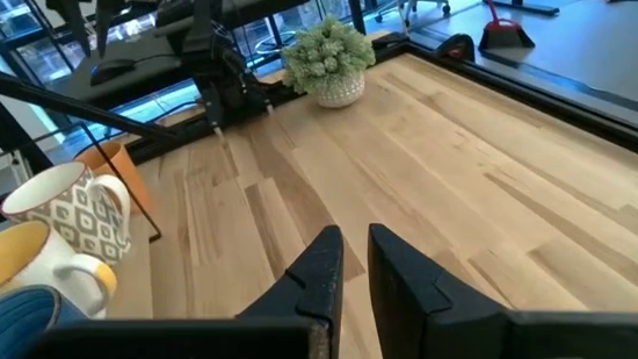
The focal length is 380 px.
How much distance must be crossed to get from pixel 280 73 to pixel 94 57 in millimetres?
735

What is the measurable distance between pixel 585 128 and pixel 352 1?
2544mm

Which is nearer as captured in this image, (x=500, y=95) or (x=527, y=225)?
(x=527, y=225)

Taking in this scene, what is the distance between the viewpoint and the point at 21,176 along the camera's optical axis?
616 millimetres

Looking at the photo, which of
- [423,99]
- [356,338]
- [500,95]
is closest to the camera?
[356,338]

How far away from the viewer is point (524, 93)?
20.59 inches

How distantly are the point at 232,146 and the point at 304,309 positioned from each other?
0.623 m

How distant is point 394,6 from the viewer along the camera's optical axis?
355.3 centimetres

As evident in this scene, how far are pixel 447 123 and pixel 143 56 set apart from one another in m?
0.892

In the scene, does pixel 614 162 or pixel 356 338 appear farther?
pixel 614 162

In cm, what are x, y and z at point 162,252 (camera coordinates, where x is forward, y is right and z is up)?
(48.6, -20.1, -9.4)

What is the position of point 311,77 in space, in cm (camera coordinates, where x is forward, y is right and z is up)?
(59.9, -1.2, 16.3)

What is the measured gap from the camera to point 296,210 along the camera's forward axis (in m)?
0.480

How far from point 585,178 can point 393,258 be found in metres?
0.410

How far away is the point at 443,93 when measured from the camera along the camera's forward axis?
24.03 inches

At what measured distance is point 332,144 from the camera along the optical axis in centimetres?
58.1

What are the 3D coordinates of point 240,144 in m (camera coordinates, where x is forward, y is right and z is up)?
(0.660, -0.137, 0.061)

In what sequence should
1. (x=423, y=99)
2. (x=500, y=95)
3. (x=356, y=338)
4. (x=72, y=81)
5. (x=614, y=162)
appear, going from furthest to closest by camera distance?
(x=72, y=81) → (x=423, y=99) → (x=500, y=95) → (x=614, y=162) → (x=356, y=338)

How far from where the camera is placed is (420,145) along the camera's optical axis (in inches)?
20.37

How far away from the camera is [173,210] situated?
1.817 feet

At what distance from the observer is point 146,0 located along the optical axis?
1.622 ft

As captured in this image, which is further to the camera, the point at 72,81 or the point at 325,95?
the point at 72,81

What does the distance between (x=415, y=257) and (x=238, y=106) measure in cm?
68.1
